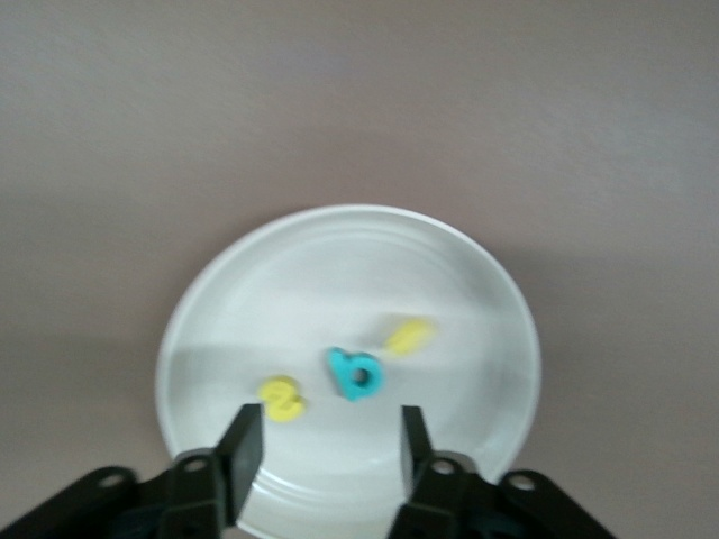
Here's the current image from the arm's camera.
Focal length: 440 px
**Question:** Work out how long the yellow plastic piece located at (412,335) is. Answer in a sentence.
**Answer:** Lengthwise, the yellow plastic piece located at (412,335) comes in at around 26 mm.

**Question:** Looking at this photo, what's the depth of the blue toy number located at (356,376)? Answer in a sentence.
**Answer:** In this image, the depth of the blue toy number located at (356,376) is roughly 243 mm.

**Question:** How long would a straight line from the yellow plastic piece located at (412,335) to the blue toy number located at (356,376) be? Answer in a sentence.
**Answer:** The 3D distance between the yellow plastic piece located at (412,335) and the blue toy number located at (356,376) comes to 39 mm.

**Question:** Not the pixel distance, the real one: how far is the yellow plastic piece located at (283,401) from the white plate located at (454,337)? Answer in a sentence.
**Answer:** The distance from the yellow plastic piece located at (283,401) to the white plate located at (454,337) is 102 mm.

